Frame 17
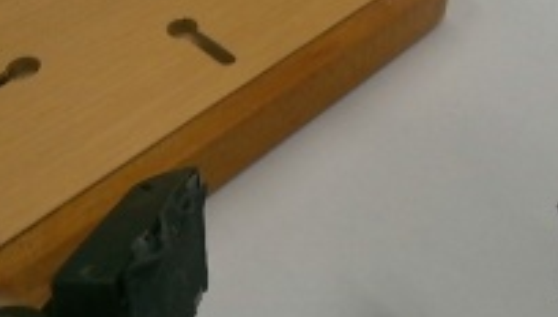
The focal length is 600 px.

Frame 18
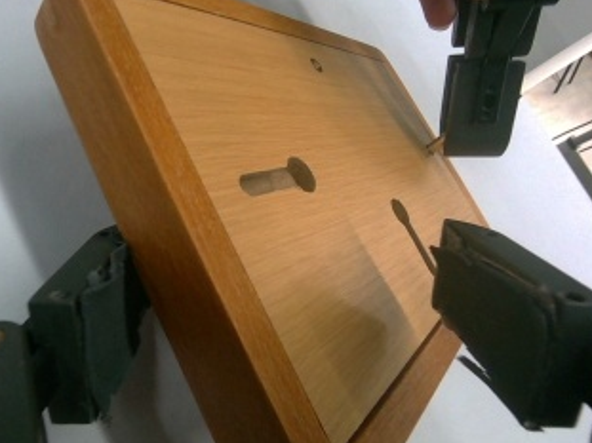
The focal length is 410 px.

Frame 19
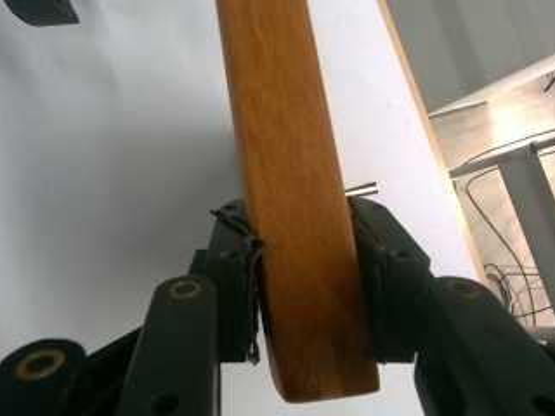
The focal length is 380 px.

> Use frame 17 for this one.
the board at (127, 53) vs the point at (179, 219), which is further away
board at (127, 53)
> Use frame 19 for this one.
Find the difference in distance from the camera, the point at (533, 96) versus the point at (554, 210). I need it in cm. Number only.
159.7
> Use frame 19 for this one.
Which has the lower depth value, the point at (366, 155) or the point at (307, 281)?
point at (307, 281)
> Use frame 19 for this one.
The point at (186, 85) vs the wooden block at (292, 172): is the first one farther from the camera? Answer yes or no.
yes
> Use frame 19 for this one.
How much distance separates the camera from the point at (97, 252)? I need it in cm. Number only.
17.4
